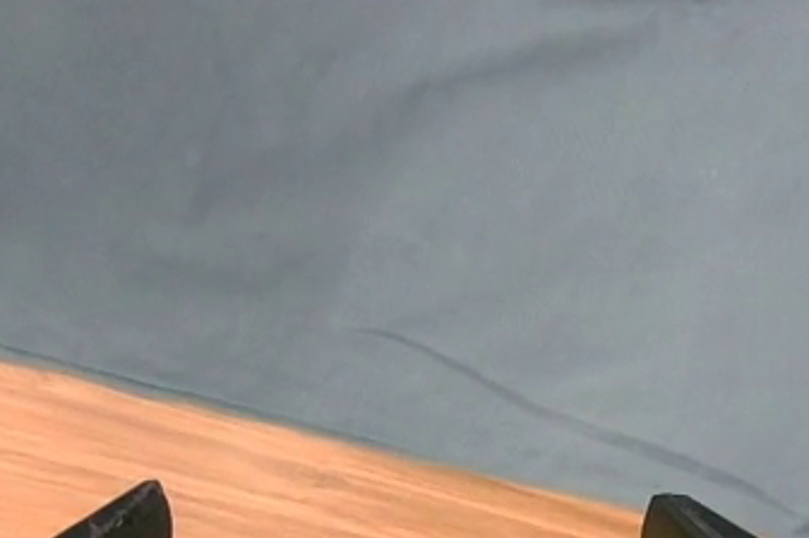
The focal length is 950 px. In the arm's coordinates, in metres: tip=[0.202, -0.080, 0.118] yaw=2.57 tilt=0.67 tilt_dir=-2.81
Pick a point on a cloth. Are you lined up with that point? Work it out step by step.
Cloth: at (738, 162)
Going straight down, the gripper lands at: (225, 326)
Error right in the picture ~ 0.166 m
Error up in the picture ~ 0.033 m
Picture right, in the arm's axes = (cos(yaw), sin(yaw)) = (cos(2.57), sin(2.57)) = (-0.841, 0.541)
Picture up, in the arm's axes = (-sin(yaw), cos(yaw)) = (-0.541, -0.841)
Move = error right * picture right + error up * picture up = 0.166 * (-0.841, 0.541) + 0.033 * (-0.541, -0.841) = (-0.157, 0.062) m
Goal = tip + move = (0.202, -0.080) + (-0.157, 0.062) = (0.045, -0.018) m
Length of the move = sqrt((-0.157)**2 + 0.062**2) = 0.169 m
Lined up (within 0.02 m)? 0.169 >= 0.02, so no
